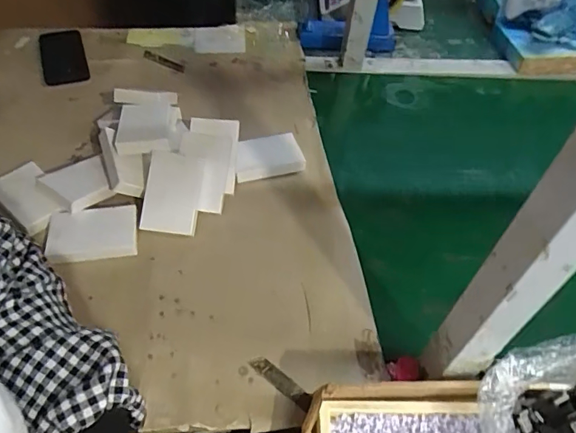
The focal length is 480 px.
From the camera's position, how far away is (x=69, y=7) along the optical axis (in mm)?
1237

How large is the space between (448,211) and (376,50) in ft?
1.61

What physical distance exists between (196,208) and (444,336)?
0.37 metres

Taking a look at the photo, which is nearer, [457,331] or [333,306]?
[457,331]

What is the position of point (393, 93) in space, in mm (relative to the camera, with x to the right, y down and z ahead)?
(204, -237, 937)

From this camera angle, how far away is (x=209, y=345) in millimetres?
576

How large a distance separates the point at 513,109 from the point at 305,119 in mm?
490

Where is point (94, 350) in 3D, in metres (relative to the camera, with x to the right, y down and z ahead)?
(-0.130, 0.090, 0.327)

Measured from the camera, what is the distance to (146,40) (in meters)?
1.00

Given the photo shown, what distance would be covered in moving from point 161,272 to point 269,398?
22.0cm

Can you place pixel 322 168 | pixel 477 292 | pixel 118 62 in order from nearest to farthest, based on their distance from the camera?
pixel 477 292 → pixel 322 168 → pixel 118 62

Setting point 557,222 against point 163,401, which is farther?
point 163,401

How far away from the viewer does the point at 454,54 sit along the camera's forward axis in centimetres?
107.9

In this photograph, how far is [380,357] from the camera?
1.879 feet

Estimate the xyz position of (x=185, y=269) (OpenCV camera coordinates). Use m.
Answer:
(-0.137, 0.071, 0.647)

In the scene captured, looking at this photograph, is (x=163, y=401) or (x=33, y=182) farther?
(x=33, y=182)

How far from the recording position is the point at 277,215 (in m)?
0.71

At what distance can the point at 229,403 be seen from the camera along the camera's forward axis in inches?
20.55

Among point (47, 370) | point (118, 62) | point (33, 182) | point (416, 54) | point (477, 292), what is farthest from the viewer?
point (416, 54)

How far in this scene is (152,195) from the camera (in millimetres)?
678

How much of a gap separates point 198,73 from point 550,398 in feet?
2.56

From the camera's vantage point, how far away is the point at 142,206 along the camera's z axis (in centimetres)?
68.0

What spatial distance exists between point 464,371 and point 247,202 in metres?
0.38
